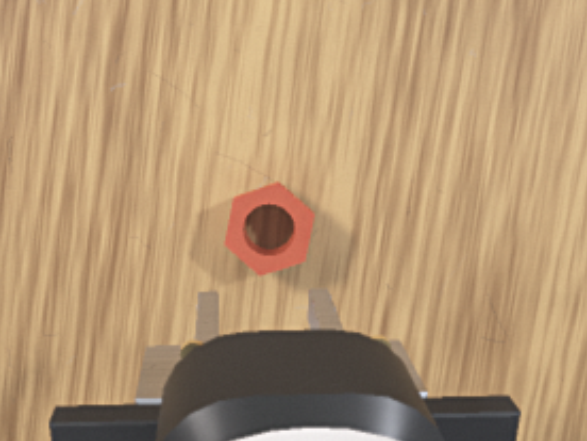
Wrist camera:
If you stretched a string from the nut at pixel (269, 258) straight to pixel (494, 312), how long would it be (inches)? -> Close to 4.5in.
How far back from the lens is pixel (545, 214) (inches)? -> I'd say 11.6in.
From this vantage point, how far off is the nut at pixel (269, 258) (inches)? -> Around 10.7in.
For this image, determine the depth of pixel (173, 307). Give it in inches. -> It's roughly 11.6in from the lens.
